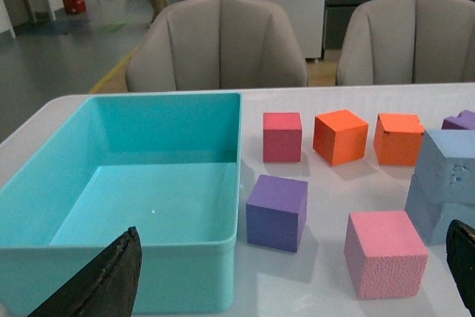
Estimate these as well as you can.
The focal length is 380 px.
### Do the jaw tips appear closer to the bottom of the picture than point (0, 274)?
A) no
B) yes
A

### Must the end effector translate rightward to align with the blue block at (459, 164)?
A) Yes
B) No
A

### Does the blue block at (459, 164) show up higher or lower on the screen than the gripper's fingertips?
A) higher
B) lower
A

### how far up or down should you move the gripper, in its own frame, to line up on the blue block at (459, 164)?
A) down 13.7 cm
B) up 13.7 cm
A

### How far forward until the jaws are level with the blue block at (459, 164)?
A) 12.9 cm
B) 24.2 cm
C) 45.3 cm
B

